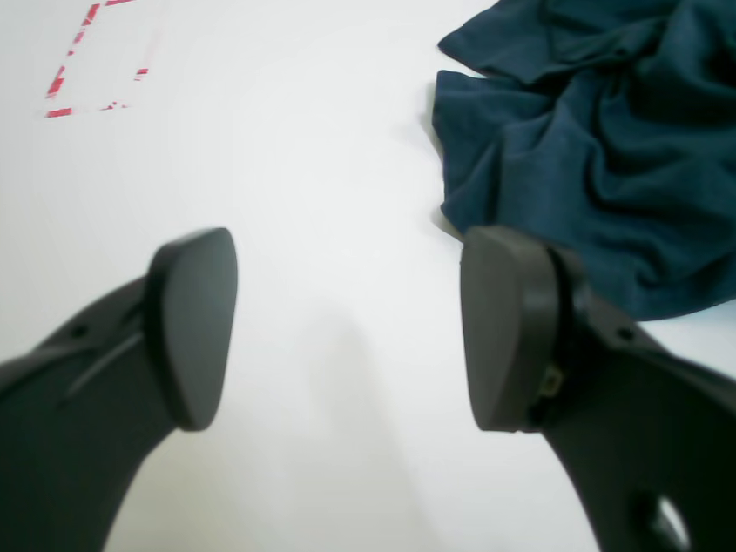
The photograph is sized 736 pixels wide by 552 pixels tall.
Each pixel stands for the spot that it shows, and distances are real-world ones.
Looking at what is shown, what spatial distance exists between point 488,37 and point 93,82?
296 mm

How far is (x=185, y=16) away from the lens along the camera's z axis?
0.39m

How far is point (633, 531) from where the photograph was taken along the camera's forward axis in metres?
0.07

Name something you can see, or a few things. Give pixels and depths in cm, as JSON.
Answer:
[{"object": "t-shirt", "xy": [665, 127], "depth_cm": 19.8}]

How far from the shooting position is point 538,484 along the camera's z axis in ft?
0.54

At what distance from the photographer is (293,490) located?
0.18 meters

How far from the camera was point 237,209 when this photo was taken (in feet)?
0.87

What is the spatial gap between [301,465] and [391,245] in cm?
10.8

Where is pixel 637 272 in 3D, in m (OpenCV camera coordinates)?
(0.106, -0.001, 0.188)

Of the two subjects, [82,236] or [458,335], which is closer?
[458,335]

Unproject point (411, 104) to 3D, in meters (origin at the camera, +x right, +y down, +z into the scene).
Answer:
(0.025, -0.100, 0.280)

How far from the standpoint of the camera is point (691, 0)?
19.9 centimetres

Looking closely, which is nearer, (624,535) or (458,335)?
(624,535)

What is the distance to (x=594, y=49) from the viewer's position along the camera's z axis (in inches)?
9.00

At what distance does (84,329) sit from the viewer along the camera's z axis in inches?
3.08

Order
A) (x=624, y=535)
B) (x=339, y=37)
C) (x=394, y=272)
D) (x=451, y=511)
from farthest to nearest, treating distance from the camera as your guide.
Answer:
(x=339, y=37) → (x=394, y=272) → (x=451, y=511) → (x=624, y=535)

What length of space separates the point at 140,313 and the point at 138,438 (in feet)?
0.07

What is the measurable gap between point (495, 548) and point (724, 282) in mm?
132
